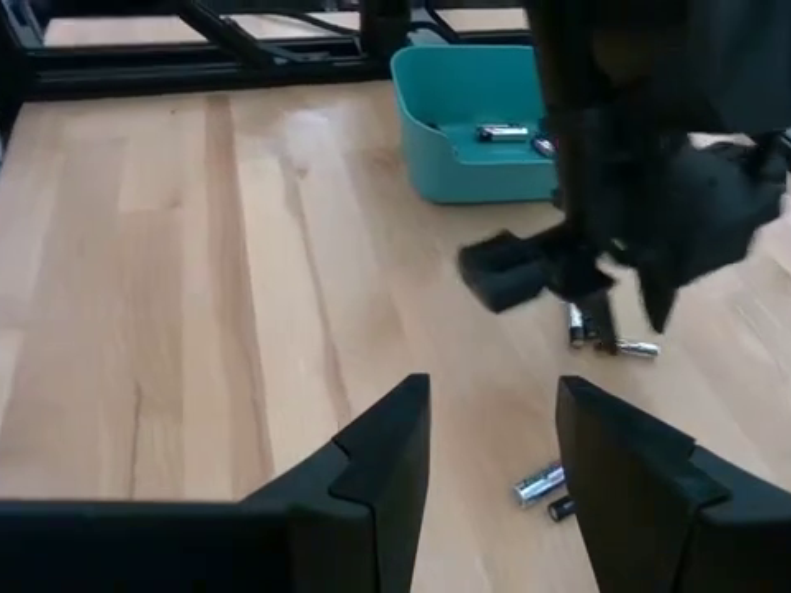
The gripper's vertical error to the small battery near (x=544, y=483), expressed in its own frame, is 14.2 centimeters down.
The camera is separated from the small battery near (x=544, y=483) by 29.3 centimeters.
For the fingers to line up with the small battery near (x=544, y=483), the hand should shift 4.2 centimeters right.
